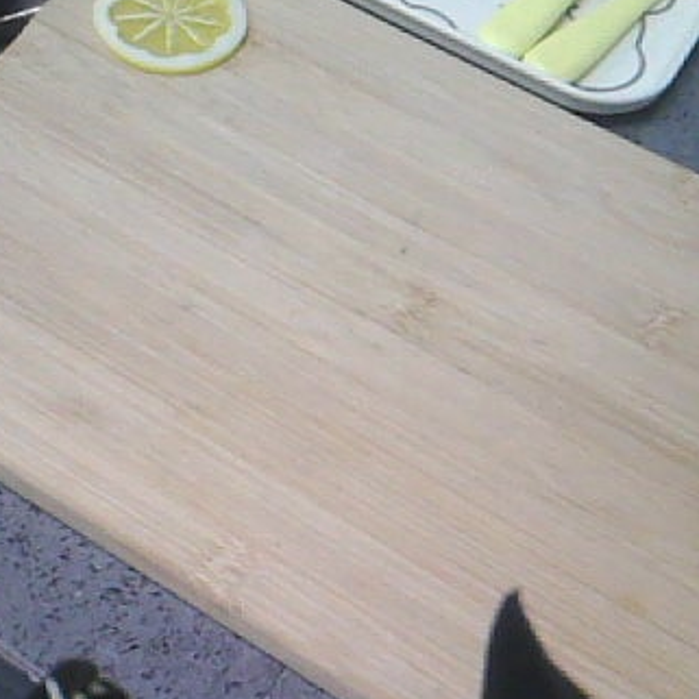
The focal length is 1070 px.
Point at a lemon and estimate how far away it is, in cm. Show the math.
Pixel: (168, 16)
Opposite edges: (94, 18), (244, 18)
Apparent span = 244 - 94 = 150 px
Real span: about 5.7 cm
Depth = focal length * real span / apparent span = 1070 * 5.7 / 150 = 40.7 cm
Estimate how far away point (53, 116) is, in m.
0.382
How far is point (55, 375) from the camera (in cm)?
32.9
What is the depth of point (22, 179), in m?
0.366
